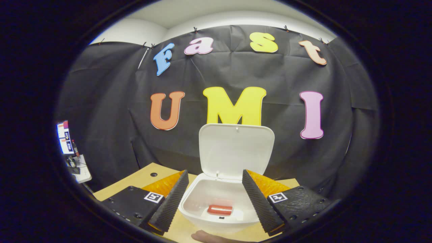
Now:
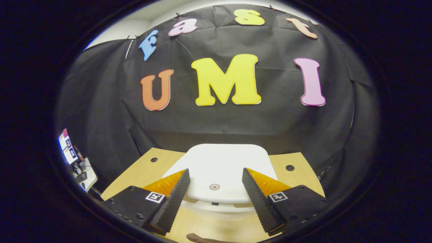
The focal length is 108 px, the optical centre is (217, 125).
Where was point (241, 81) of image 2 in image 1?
[248, 115]
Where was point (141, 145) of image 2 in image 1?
[142, 158]
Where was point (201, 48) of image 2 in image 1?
[214, 74]
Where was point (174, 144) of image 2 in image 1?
[175, 164]
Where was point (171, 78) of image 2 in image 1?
[182, 101]
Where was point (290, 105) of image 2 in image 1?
[290, 139]
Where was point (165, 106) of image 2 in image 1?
[172, 127]
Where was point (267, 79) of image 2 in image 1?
[271, 113]
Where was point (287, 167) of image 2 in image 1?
hidden
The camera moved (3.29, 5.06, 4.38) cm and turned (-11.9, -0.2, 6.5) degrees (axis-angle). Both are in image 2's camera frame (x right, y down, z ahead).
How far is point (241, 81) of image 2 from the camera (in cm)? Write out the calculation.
In image 1: (248, 115)
Lens distortion: too large to triangulate
Depth by eye ≈ 48.1 cm
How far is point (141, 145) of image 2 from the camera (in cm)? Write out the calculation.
In image 1: (142, 158)
Lens distortion: too large to triangulate
Depth by eye ≈ 80.8 cm
